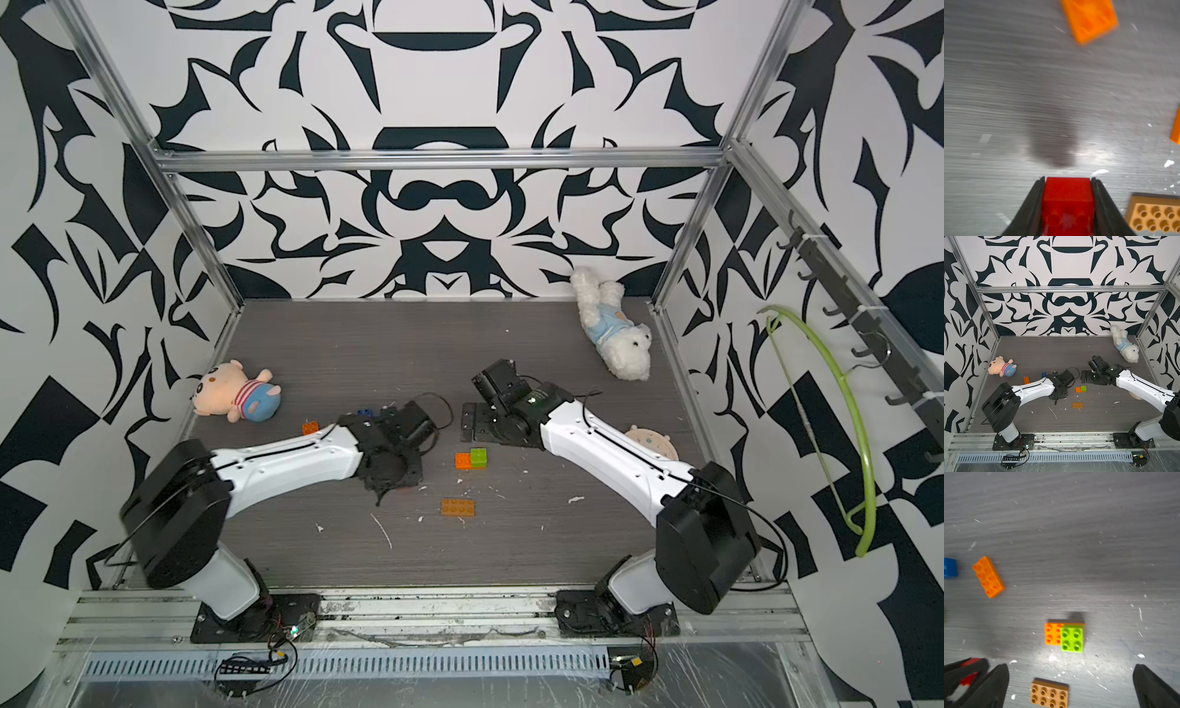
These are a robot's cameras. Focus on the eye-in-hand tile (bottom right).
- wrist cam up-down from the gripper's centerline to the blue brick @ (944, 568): 1.6 centimetres up.
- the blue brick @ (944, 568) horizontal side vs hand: Left.
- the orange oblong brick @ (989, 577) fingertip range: 21.7 centimetres.
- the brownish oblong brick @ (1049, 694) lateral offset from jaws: 4.1 centimetres left.
